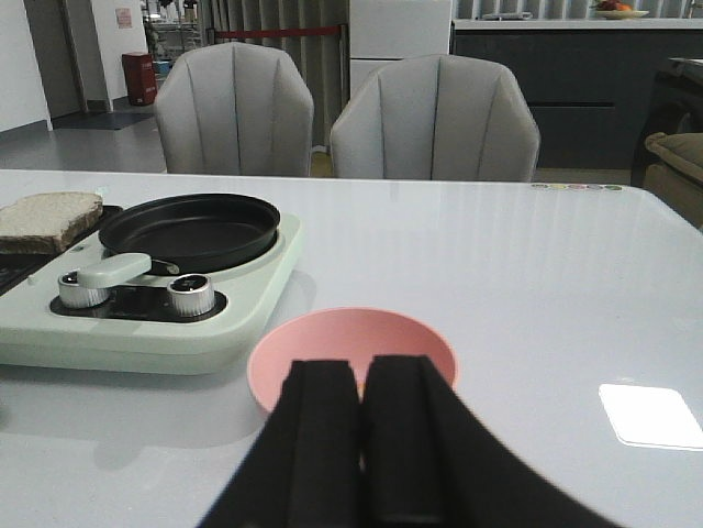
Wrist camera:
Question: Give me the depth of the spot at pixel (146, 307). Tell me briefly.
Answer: In camera coordinates, the spot at pixel (146, 307) has a depth of 40.2 cm.

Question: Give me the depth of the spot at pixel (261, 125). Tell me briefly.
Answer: In camera coordinates, the spot at pixel (261, 125) has a depth of 178.2 cm.

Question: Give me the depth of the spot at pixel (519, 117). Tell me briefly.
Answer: In camera coordinates, the spot at pixel (519, 117) has a depth of 119.4 cm.

